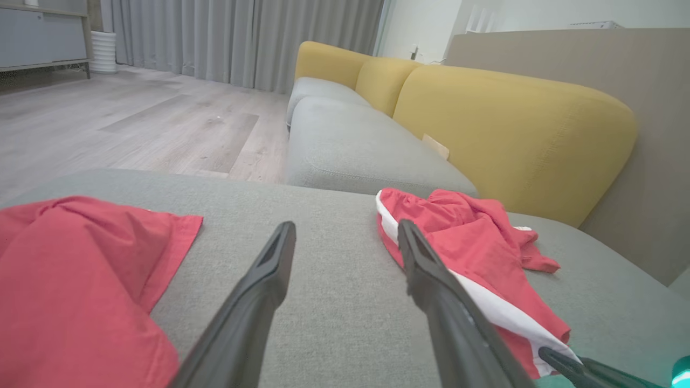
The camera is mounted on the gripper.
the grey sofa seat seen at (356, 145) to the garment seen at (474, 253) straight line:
536 mm.
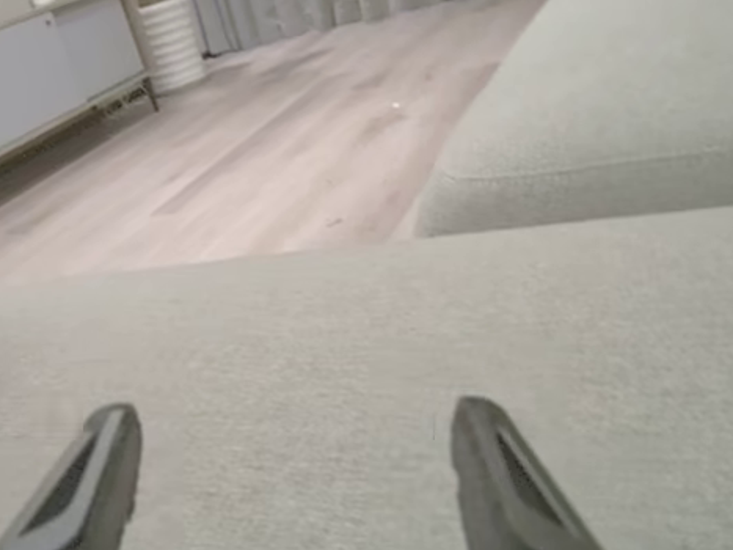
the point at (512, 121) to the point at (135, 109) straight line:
2957 mm.
